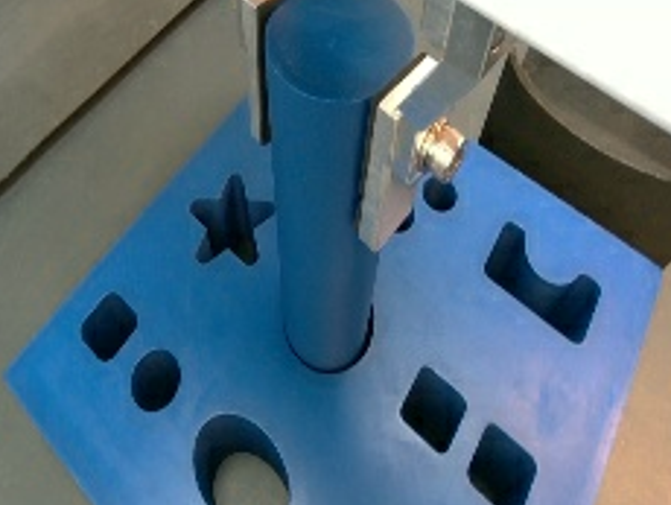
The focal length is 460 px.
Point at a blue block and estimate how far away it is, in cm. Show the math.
Pixel: (459, 462)
Opposite edges: (66, 306), (602, 467)
Size in the image = sqrt((602 - 66)^2 + (467 - 306)^2) = 560 px
Physical size ≈ 24.7 cm
Depth = focal length * physical size / size in the image = 460 * 24.7 / 560 = 20.3 cm
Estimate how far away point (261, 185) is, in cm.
25.2
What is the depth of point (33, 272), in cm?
29.4
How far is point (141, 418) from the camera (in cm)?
20.0
